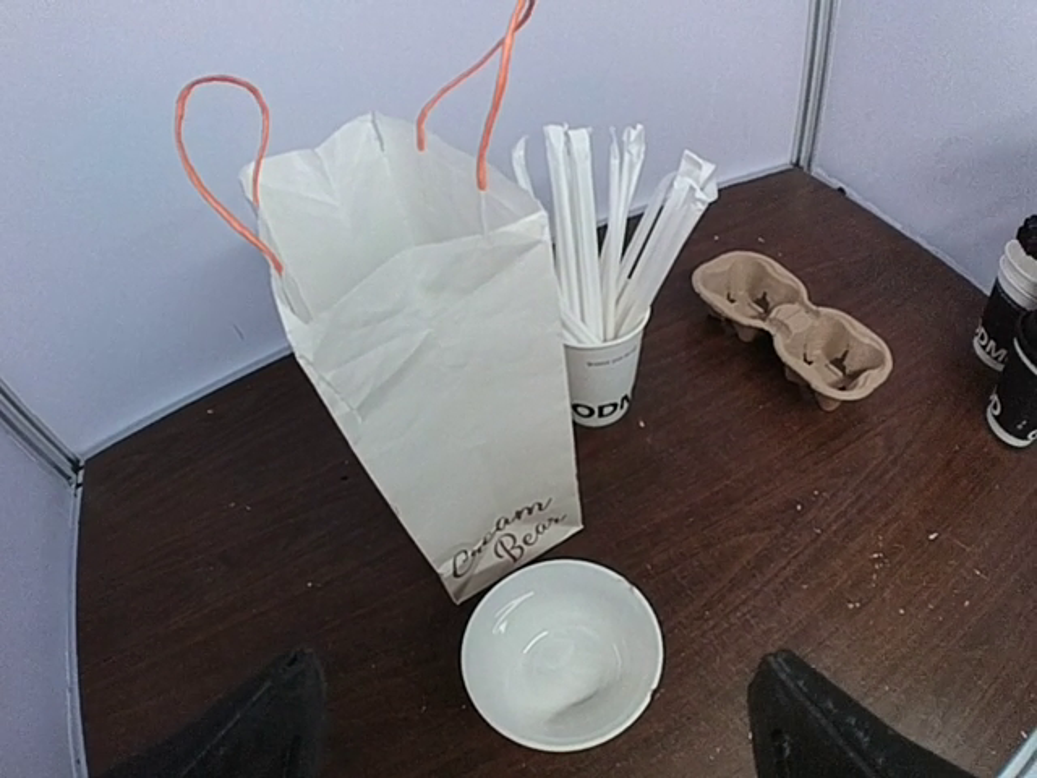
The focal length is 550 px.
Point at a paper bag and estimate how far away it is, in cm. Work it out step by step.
Location: (430, 406)
Edges: (322, 398), (556, 294)
Apparent size = √((556 − 322)² + (398 − 294)²) = 256 px
Real size ≈ 10.6 cm
Depth = focal length × real size ÷ apparent size = 550 × 10.6 ÷ 256 = 22.8 cm
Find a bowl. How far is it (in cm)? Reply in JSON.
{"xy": [561, 652], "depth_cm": 33.5}
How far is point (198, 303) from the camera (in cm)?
52.2
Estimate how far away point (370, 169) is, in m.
0.330
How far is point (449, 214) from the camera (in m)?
0.294
